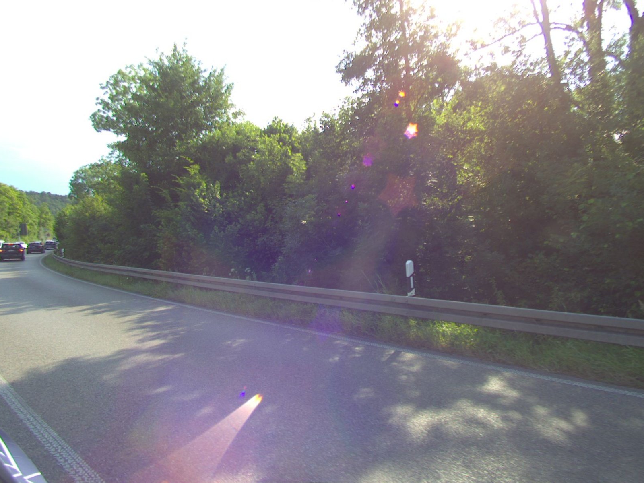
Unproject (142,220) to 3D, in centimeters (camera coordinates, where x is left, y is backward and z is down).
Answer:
(854, -1899, -97)

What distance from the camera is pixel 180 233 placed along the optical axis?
46.9 feet

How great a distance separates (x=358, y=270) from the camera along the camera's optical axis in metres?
9.36

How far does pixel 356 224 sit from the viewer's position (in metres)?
10.3

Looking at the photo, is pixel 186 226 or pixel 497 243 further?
pixel 186 226

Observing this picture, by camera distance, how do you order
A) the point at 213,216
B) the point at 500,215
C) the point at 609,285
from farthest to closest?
the point at 213,216
the point at 500,215
the point at 609,285

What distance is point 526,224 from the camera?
12.1 metres

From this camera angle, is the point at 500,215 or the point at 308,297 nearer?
the point at 308,297

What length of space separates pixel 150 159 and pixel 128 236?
3917 millimetres

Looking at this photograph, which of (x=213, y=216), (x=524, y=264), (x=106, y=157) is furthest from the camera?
(x=106, y=157)

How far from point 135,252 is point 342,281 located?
12772 mm

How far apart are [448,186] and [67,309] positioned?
10.8m

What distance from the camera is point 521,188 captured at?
10.2 metres

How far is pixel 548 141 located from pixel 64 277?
69.7 ft

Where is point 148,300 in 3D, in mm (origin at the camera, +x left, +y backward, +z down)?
(4803, -11097, 1579)

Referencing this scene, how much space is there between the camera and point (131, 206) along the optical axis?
64.7 feet

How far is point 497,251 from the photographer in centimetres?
932

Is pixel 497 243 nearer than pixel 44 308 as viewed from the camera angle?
No

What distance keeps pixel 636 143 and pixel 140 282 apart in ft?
49.3

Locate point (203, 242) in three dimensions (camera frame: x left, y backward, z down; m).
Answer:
(4.06, -13.71, 0.05)

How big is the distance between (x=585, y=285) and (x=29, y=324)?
34.7ft

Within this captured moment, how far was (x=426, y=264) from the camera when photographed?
9991 mm

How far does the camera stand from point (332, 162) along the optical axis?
11741 millimetres
